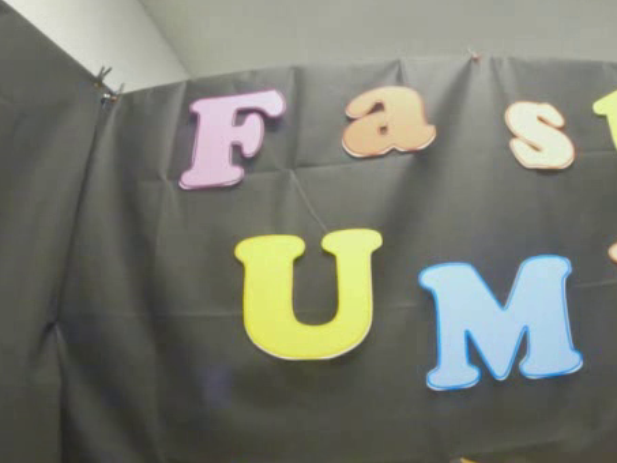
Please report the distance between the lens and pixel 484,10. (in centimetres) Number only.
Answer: 228.7
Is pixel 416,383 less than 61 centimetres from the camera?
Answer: No
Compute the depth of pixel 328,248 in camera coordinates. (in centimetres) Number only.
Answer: 104.0
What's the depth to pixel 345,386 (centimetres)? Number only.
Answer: 92.1
